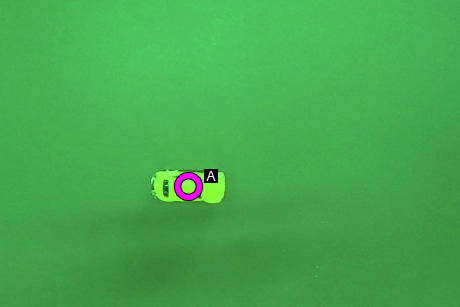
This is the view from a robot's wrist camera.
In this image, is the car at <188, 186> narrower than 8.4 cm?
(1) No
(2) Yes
(2)
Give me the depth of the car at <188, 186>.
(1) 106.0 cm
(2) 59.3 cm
(2)
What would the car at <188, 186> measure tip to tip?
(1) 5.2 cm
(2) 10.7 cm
(2)
